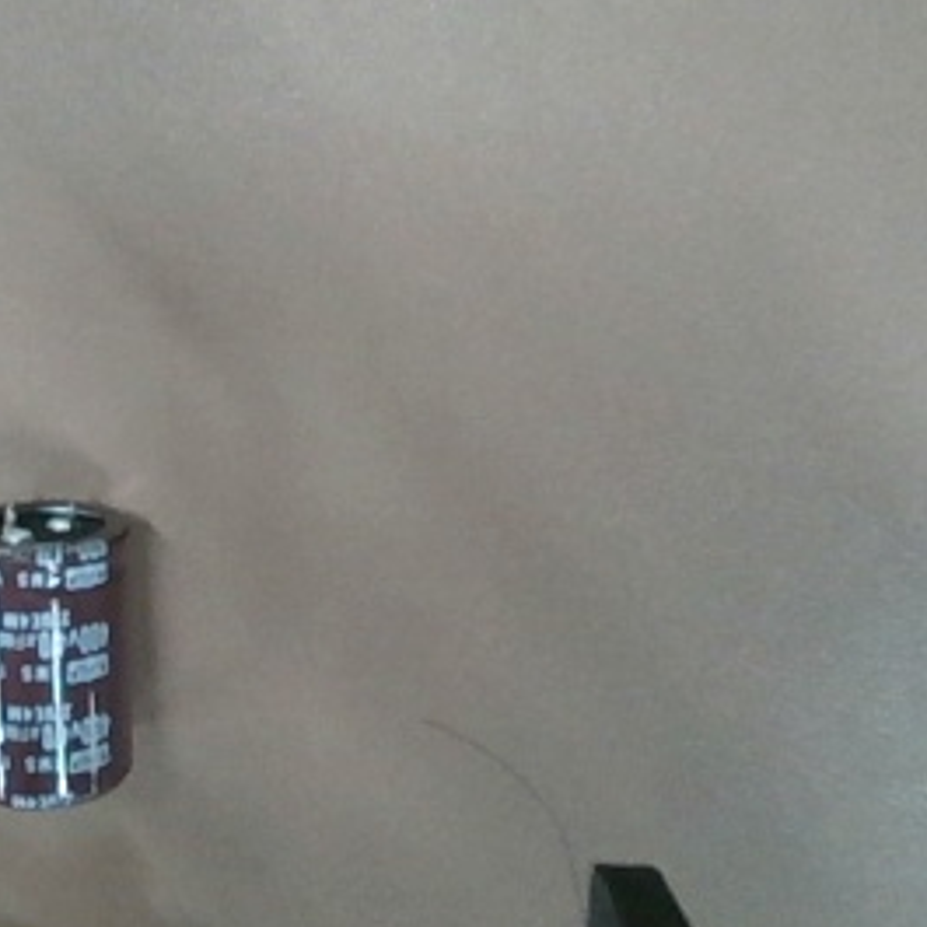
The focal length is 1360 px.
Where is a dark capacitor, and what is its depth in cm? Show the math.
Pixel: (43, 652)
Endpoints: (37, 501), (44, 809)
Size in pixels = sqrt((44 - 37)**2 + (809 - 501)**2) = 308 px
Actual size ~ 5.2 cm
Distance from the camera = focal length * actual size / size in pixels = 1360 * 5.2 / 308 = 23.0 cm
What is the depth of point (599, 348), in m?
0.23
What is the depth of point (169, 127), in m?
0.23
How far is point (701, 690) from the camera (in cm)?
24.0
